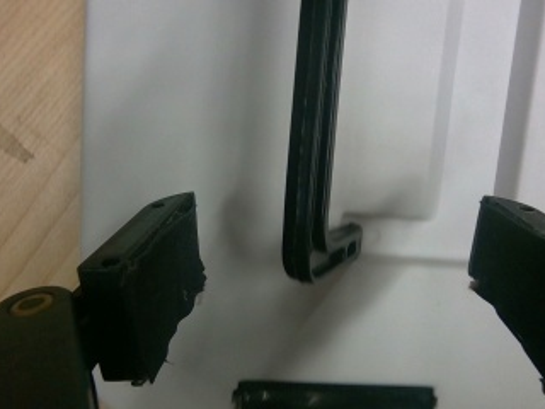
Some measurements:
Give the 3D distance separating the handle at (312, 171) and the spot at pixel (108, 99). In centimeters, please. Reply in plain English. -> It's about 7.4 cm.
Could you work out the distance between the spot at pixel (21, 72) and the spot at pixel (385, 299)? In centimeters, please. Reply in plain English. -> About 15.3 cm apart.
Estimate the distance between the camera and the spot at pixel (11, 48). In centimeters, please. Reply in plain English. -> It's about 13.9 cm away.
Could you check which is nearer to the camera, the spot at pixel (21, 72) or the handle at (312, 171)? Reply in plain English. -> That's the handle at (312, 171).
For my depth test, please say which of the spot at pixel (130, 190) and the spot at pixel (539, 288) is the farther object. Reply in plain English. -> the spot at pixel (130, 190)
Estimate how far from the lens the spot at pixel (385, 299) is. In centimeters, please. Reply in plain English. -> Somewhere near 12.4 cm.
